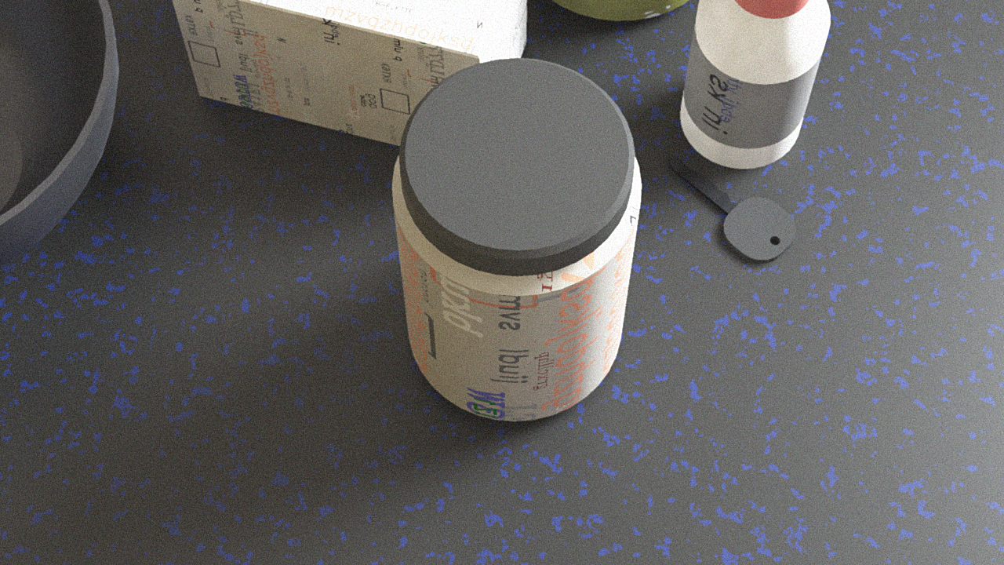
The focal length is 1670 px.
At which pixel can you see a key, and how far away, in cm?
[745, 219], 64.6 cm

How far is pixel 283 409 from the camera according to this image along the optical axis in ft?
2.011

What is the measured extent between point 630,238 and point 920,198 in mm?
175

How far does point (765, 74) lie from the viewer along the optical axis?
1.976 feet

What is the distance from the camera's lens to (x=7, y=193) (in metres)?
0.651

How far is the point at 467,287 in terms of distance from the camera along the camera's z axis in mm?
517

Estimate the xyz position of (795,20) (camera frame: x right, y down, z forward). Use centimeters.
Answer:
(10.4, -9.3, 59.1)

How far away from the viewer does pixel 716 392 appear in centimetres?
61.6

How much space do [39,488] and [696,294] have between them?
252mm

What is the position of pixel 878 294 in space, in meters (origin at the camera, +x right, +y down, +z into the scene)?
(0.143, 0.005, 0.634)

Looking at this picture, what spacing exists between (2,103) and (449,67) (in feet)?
0.630

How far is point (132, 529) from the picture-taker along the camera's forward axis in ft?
1.941

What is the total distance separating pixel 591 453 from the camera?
0.605 m

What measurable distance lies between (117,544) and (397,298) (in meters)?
0.137

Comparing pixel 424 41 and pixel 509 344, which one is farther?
pixel 424 41

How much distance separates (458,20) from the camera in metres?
0.601

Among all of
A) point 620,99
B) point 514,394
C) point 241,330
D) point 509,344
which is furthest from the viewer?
point 620,99

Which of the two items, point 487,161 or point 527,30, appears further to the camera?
point 527,30
